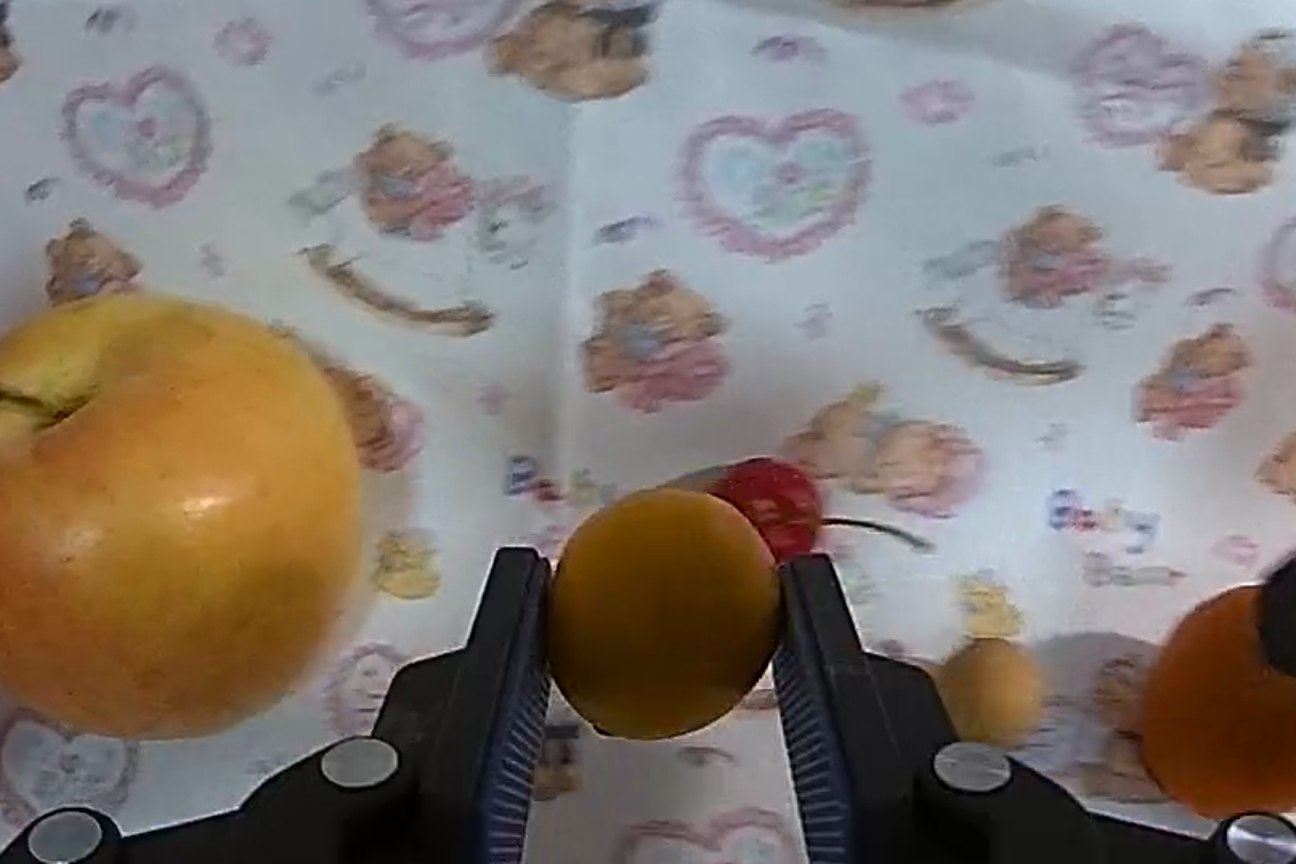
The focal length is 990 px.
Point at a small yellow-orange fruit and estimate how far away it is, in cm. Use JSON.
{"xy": [666, 614], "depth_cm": 10.3}
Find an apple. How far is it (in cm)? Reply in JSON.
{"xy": [137, 515], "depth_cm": 13.4}
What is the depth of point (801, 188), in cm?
18.6
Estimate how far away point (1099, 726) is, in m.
0.185
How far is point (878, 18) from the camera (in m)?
0.166
